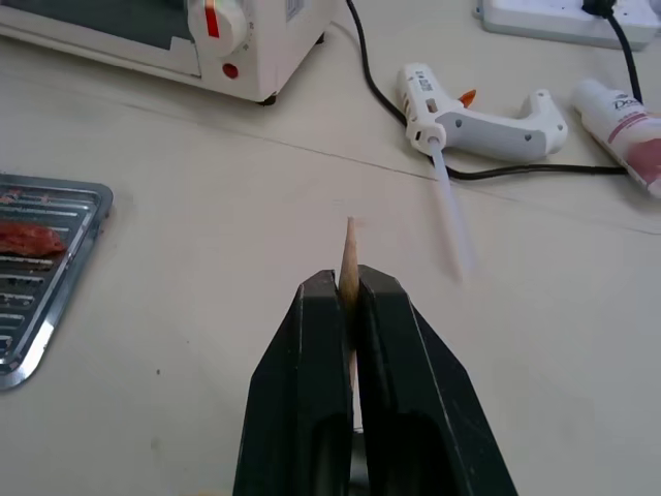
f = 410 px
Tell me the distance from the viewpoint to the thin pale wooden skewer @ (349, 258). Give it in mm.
90 millimeters
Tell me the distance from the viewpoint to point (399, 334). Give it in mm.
68 millimeters
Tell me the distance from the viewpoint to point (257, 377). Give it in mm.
66 millimeters
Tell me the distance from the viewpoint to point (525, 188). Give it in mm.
328 millimeters
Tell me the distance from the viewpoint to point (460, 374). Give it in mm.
65 millimeters
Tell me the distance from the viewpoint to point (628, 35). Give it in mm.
454 millimeters
